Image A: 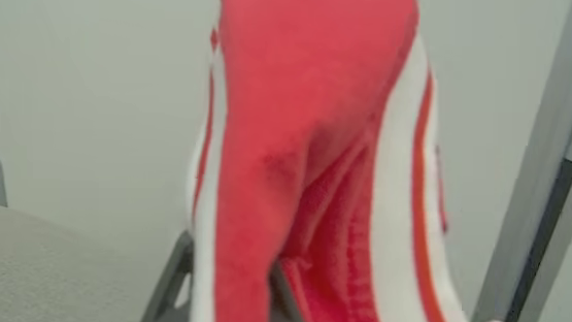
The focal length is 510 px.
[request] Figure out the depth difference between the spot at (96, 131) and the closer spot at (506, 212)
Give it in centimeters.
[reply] 28.8
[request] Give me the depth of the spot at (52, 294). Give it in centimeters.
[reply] 40.9
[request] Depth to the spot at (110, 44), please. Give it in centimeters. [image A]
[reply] 78.3
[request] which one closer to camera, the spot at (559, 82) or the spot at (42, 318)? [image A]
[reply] spot at (42, 318)
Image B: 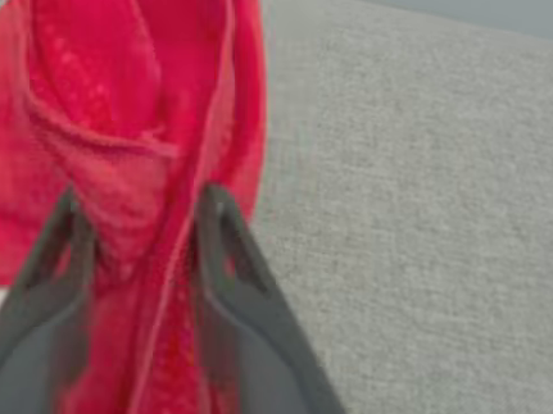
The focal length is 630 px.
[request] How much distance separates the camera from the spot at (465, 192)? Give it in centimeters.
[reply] 20.9
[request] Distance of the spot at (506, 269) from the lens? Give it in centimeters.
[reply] 19.7
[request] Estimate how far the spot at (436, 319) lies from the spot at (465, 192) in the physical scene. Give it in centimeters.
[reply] 4.7
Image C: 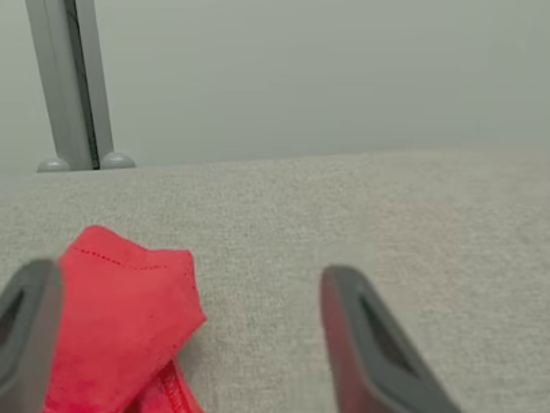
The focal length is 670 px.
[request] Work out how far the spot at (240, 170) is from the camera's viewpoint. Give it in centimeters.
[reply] 41.1
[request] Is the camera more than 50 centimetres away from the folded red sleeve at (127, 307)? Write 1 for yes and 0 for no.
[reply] 0
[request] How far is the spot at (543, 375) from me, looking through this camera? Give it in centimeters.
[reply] 24.6
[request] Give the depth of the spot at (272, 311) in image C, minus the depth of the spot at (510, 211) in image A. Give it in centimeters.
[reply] -28.8
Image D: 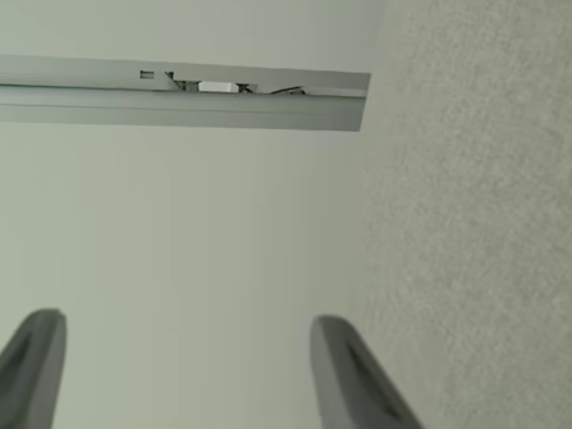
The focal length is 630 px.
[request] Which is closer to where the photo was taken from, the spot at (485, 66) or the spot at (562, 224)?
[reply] spot at (562, 224)
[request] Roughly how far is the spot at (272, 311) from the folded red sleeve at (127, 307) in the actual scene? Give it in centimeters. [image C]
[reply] 6.9
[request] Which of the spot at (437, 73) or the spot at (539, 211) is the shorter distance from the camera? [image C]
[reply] spot at (539, 211)
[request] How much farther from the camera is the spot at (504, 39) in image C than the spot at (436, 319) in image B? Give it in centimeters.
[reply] 49.3
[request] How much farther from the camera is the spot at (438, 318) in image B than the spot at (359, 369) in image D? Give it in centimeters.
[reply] 8.8
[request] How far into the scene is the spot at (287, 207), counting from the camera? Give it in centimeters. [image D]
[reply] 74.7
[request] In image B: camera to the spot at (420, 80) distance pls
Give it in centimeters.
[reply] 23.5
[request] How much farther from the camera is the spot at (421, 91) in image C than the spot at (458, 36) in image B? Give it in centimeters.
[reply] 42.9
